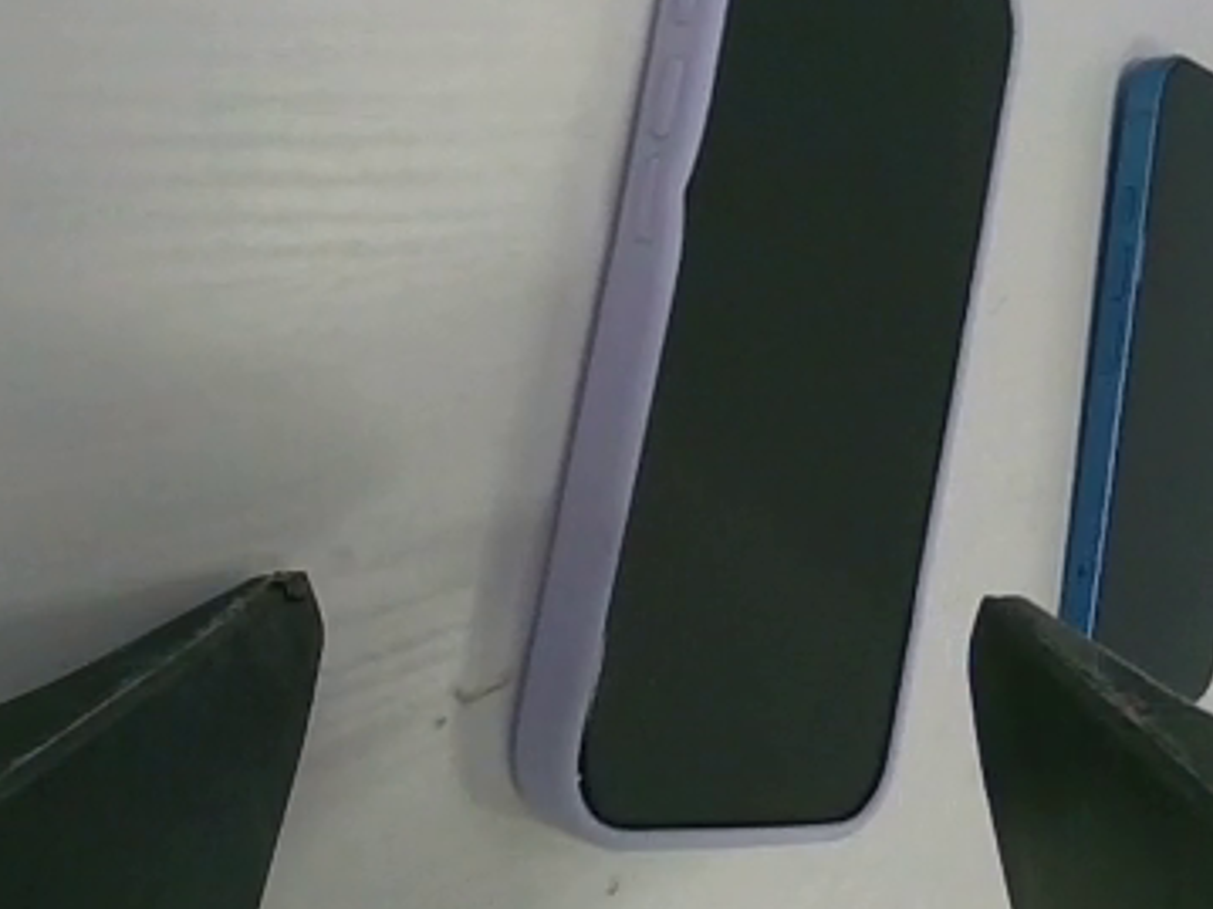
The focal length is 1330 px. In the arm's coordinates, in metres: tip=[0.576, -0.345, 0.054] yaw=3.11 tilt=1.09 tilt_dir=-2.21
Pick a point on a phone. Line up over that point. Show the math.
Phone: pixel (711, 677)
Spot straight below the gripper: (461, 584)
Error right in the image: about 0.037 m
Error up in the image: about -0.017 m
Image right, in the arm's axes = (cos(yaw), sin(yaw)) = (cos(3.11), sin(3.11)) = (-1.000, 0.032)
Image up, in the arm's axes = (-sin(yaw), cos(yaw)) = (-0.032, -1.000)
Move = error right * image right + error up * image up = 0.037 * (-1.000, 0.032) + (-0.017) * (-0.032, -1.000) = (-0.036, 0.018) m
Target = tip + move = (0.576, -0.345) + (-0.036, 0.018) = (0.540, -0.327) m
Distance to move = sqrt((-0.036)^2 + 0.018^2) = 0.040 m
Lined up before moving (within 0.02 m)? 0.040 >= 0.02, so no
